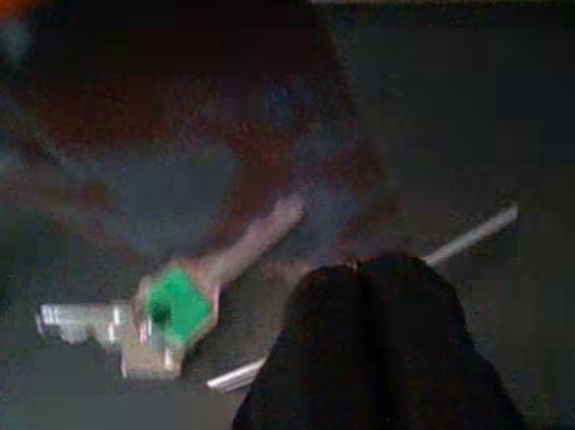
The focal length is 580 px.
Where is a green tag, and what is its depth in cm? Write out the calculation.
Position in the image: (179, 309)
Edge pixels: (155, 325), (198, 290)
Apparent span = √((198 - 155)² + (325 - 290)²) = 55 px
Physical span ≈ 1.4 cm
Distance = focal length · physical span / apparent span = 580 · 1.4 / 55 = 14.8 cm
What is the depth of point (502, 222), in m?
0.126
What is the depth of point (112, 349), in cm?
14.7
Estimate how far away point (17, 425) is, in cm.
14.7
